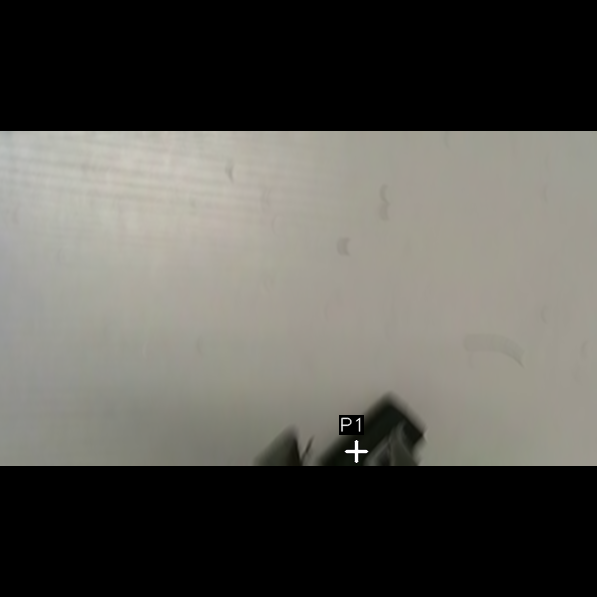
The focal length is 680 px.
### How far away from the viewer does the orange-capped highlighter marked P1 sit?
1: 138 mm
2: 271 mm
2

